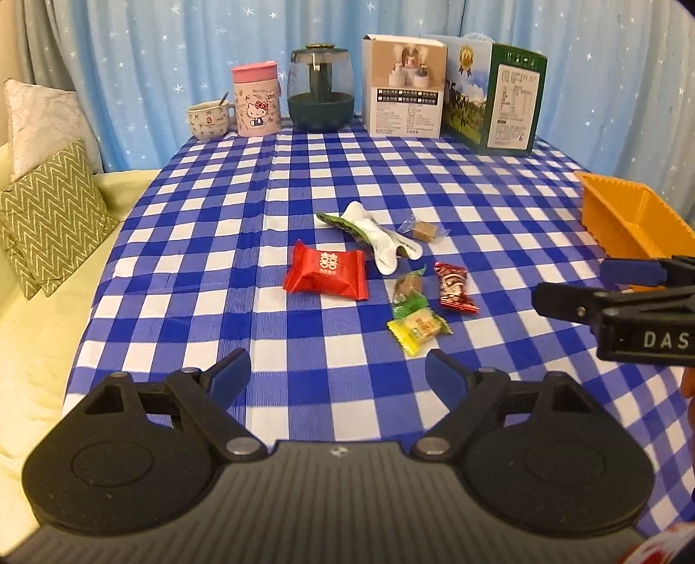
[request] From this vantage point, how far off is the red packet near (325, 277)?
[reply] About 256 millimetres.
[request] Looking at this photo, would you say the yellow-green candy near (419, 327) is nearer to the camera than the cup near (208, 119)? (Y/N)
[reply] Y.
[request] Work out how far the pink Hello Kitty tumbler near (256, 102) is from the dark red candy near (454, 286).
[reply] About 480 millimetres.
[request] The surface at (152, 112) — depth?
[reply] About 866 millimetres.
